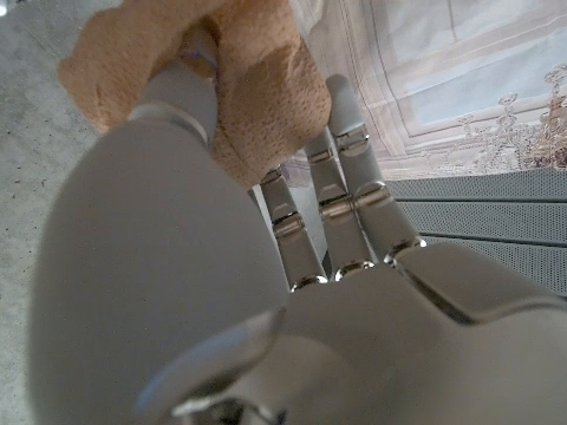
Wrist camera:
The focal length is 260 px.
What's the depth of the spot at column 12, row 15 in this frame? around 54.6cm
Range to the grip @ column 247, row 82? around 10.6cm
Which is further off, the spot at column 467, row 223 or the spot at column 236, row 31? the spot at column 467, row 223
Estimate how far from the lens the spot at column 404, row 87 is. around 44.0cm
